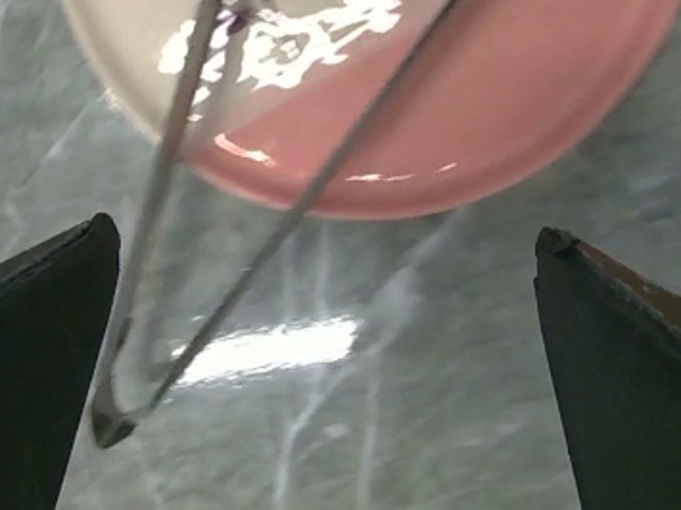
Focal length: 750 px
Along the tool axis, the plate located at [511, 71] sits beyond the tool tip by 3.7 in.
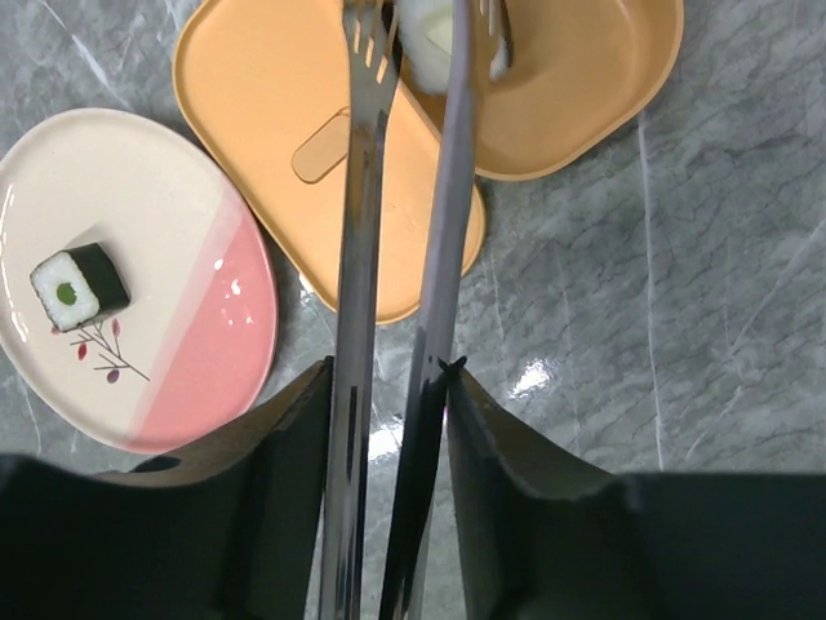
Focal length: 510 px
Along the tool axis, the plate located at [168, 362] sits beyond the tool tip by 3.6 in.
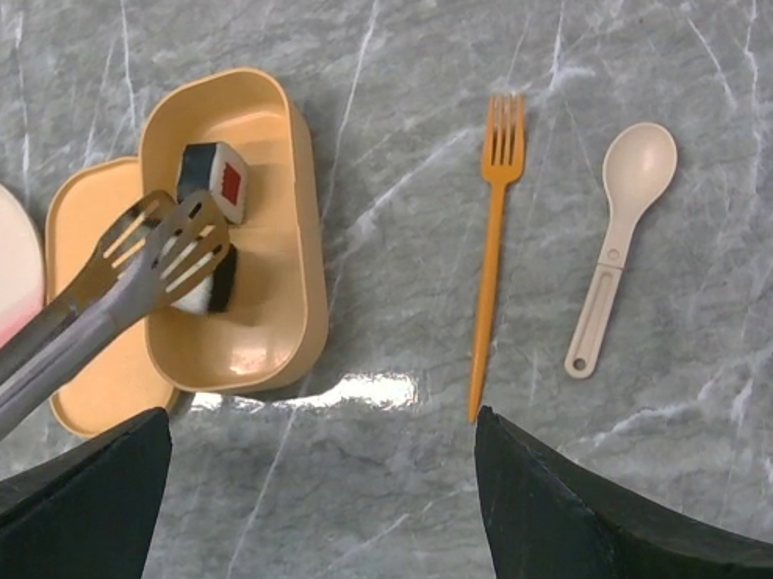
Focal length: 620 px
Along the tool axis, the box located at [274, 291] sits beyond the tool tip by 7.3 in.
